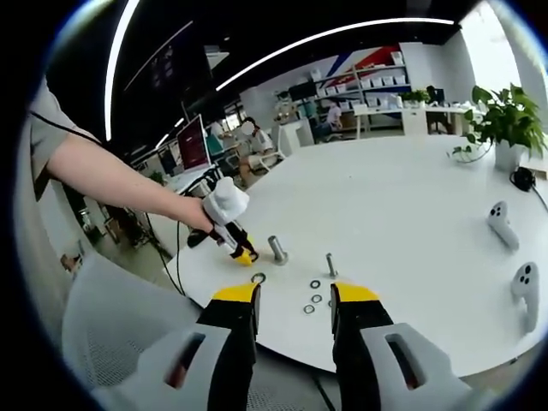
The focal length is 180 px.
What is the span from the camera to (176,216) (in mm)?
298

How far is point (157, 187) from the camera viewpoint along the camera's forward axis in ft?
0.899

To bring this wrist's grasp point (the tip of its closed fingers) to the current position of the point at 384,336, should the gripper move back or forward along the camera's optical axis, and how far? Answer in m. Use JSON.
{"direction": "back", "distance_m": 0.079}

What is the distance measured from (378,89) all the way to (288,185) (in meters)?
5.537

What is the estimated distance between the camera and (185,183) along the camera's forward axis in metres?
0.688

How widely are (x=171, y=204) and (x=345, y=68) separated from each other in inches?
243.66

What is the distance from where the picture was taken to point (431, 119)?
8.926 feet

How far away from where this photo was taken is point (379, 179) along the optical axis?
56.1 centimetres

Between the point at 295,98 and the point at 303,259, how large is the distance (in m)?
4.448

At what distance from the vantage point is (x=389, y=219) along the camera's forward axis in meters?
0.384

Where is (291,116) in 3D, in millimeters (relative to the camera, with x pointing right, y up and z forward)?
(105, 2450, 4640)

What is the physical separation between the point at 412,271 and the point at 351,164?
1.891 feet

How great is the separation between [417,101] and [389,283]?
143.69 inches

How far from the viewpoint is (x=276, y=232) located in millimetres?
491

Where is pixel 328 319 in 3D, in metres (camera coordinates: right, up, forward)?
(0.063, -0.181, 0.237)

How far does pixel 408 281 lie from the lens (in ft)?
0.775

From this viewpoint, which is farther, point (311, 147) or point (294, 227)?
point (311, 147)

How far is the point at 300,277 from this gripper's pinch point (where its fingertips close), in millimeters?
223

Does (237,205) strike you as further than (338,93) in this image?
No

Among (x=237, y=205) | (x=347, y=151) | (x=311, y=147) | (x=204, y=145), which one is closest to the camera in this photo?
(x=237, y=205)

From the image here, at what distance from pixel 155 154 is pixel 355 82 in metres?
6.680

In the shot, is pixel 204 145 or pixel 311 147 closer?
pixel 204 145

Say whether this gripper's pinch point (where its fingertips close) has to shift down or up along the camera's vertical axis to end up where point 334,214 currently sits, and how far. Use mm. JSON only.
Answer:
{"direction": "up", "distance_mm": 29}

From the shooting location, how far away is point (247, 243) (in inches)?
16.77

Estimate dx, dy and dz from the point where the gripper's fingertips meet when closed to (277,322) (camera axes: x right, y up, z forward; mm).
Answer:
(-28, -143, 130)

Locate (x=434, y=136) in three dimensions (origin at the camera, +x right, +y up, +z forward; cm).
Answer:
(90.6, 42.1, 78.5)

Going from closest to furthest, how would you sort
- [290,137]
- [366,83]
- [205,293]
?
[205,293]
[290,137]
[366,83]
